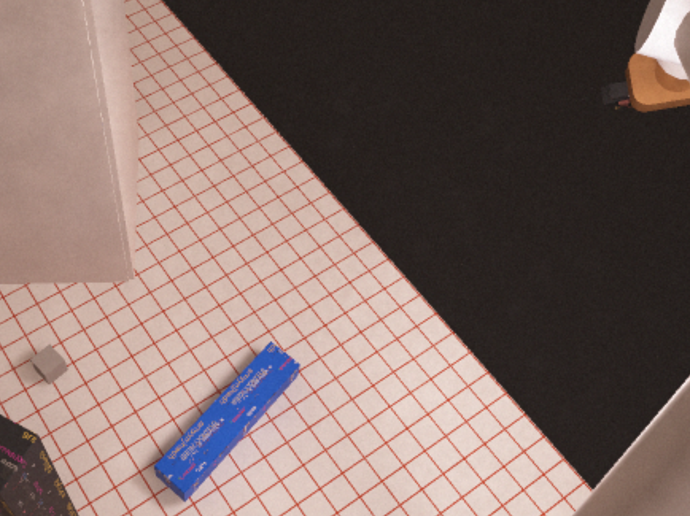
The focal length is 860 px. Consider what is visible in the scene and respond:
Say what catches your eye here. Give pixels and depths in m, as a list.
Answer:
- block (50, 364): 0.934 m

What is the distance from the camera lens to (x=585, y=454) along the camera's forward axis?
166.8 cm

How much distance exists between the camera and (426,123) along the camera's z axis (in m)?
2.032

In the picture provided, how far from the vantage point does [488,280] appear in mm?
1834

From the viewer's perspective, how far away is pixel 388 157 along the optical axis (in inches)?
77.38

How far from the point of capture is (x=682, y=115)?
2.139 m

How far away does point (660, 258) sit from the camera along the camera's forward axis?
1.918 metres
